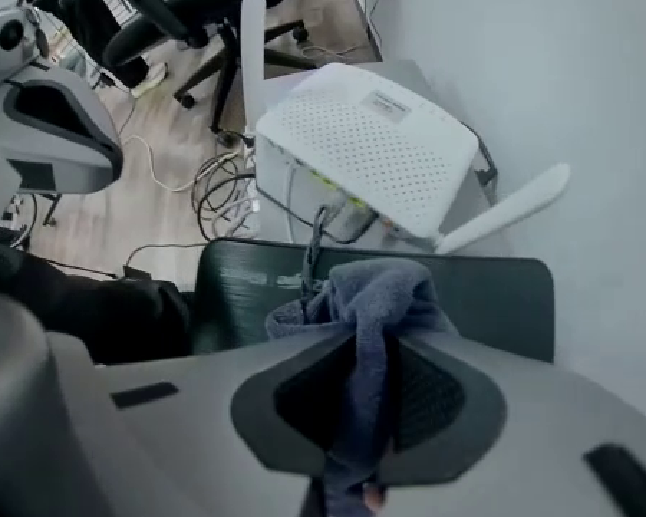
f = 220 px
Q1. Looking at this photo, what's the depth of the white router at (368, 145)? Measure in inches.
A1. 5.9 in

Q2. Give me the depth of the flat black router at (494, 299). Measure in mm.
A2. 112 mm

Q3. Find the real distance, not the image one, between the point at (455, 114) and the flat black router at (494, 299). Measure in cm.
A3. 29.0 cm

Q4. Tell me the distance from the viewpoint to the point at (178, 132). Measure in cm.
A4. 80.1 cm

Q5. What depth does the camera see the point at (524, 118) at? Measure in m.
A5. 0.118 m

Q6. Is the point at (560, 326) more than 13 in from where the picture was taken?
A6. no

